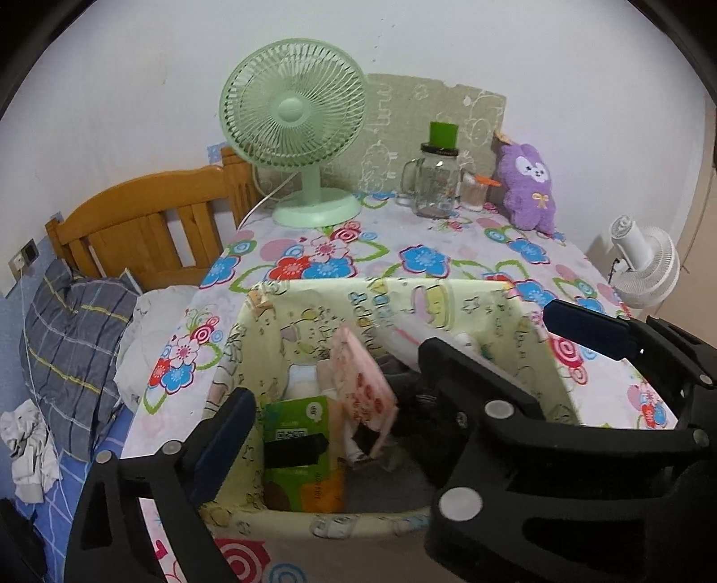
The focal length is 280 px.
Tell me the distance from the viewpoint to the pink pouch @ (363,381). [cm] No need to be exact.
~15 cm
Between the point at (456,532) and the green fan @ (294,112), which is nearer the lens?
the point at (456,532)
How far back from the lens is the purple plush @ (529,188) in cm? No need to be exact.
~46 cm
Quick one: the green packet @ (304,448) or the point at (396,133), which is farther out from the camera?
the point at (396,133)
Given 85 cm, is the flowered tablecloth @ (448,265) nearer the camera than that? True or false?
true
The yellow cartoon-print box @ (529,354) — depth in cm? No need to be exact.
~15 cm
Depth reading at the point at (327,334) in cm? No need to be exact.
~21 cm
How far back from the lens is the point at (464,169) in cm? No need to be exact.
~55 cm
